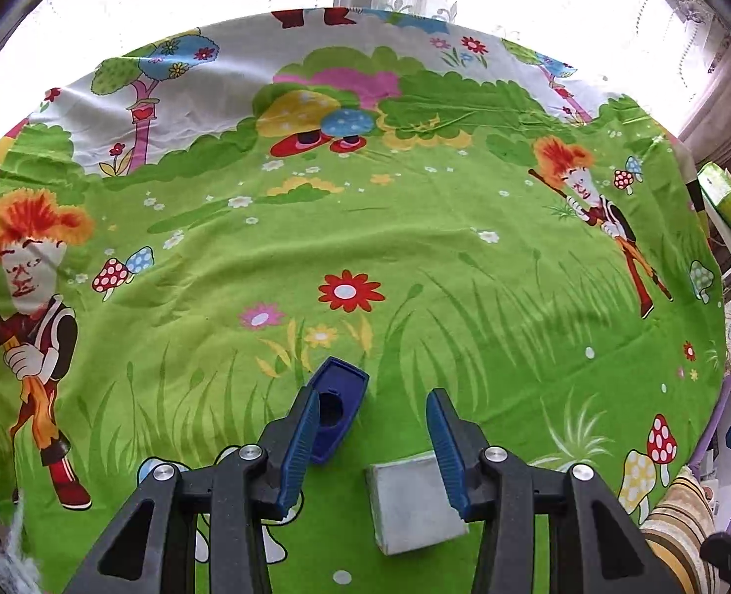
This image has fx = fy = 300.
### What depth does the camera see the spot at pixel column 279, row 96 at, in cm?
26.2 centimetres.

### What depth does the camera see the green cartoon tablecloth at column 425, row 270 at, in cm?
21.1 centimetres.

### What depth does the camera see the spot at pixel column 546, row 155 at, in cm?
31.2 centimetres.

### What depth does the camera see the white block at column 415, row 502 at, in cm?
10.8 centimetres.

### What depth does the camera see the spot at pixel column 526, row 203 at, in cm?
26.7 centimetres.

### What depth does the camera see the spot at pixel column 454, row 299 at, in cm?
20.1 centimetres.

